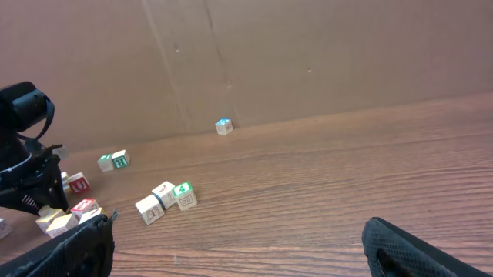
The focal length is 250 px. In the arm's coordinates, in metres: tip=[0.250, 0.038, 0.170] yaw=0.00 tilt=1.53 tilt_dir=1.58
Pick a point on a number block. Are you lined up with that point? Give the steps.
Number block: at (183, 193)
Going straight down, the gripper lands: below the image
Error right in the image ≈ -0.135 m
Error up in the image ≈ 0.243 m
Image right, in the arm's axes = (cos(yaw), sin(yaw)) = (cos(0.00), sin(0.00)) = (1.000, 0.000)
Image up, in the arm's axes = (-sin(yaw), cos(yaw)) = (0.000, 1.000)
Move = error right * image right + error up * image up = -0.135 * (1.000, 0.000) + 0.243 * (0.000, 1.000) = (-0.135, 0.243) m
New position = tip + move = (0.250, 0.038) + (-0.135, 0.243) = (0.115, 0.281) m
Distance to move = sqrt((-0.135)^2 + 0.243^2) = 0.278 m
Lined up (within 0.02 m)? 0.278 >= 0.02, so no
